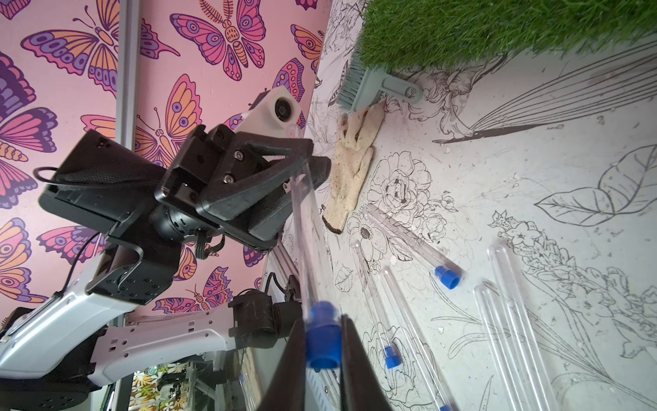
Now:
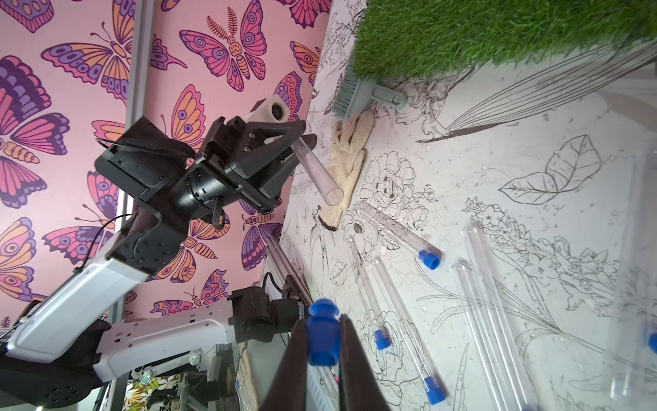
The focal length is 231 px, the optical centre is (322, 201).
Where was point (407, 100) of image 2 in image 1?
[422, 93]
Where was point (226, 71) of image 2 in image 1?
[222, 59]
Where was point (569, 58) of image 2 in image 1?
[637, 46]
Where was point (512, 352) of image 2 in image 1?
[547, 395]
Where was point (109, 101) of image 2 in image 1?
[98, 94]
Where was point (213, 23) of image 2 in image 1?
[206, 5]
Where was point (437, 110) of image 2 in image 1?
[459, 106]
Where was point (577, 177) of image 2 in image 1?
[641, 197]
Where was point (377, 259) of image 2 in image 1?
[387, 269]
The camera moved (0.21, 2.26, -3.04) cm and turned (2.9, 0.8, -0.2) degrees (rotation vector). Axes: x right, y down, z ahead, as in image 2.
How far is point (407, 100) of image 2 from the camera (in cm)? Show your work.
In image 1: (422, 93)
Lens distortion: small, but non-square pixels can throw off triangulation
Depth ≈ 33.0 cm
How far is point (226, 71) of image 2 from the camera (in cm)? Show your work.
In image 1: (222, 59)
Lens distortion: small, but non-square pixels can throw off triangulation
Depth ≈ 60.1 cm
